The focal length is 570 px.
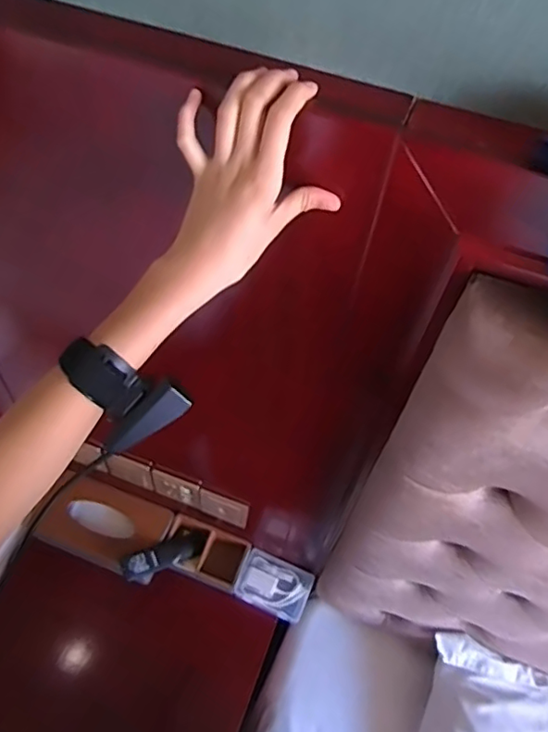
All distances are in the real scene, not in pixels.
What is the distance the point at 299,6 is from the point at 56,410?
324mm

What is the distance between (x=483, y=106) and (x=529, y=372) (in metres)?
0.196

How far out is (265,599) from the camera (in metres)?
1.058

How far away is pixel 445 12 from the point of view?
0.371 meters

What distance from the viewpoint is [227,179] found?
0.405 metres

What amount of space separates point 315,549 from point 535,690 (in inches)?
16.61

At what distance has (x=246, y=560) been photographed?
1.069m

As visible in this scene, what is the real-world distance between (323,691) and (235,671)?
0.555 feet

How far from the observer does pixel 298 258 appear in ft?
3.705

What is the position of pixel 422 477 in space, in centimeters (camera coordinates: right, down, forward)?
(15.5, 11.7, 59.6)

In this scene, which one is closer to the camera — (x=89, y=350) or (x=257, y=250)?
(x=89, y=350)

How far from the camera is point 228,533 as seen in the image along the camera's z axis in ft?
3.598

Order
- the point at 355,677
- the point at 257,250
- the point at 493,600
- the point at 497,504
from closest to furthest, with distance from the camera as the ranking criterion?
the point at 257,250 < the point at 497,504 < the point at 493,600 < the point at 355,677

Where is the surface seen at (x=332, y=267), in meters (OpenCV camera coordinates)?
(0.114, -0.191, 1.107)

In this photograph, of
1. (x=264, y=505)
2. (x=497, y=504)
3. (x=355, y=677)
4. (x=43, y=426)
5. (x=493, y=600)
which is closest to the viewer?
(x=43, y=426)

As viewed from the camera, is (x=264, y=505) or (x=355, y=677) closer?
(x=355, y=677)

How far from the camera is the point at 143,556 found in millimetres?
1023

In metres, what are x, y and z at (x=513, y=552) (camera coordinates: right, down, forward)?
(0.278, 0.216, 0.662)

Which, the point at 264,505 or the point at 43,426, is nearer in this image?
the point at 43,426

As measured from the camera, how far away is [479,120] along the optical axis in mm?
394

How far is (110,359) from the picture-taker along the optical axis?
0.394 meters

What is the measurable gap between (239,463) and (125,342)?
826 mm

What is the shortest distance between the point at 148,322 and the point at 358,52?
243 millimetres
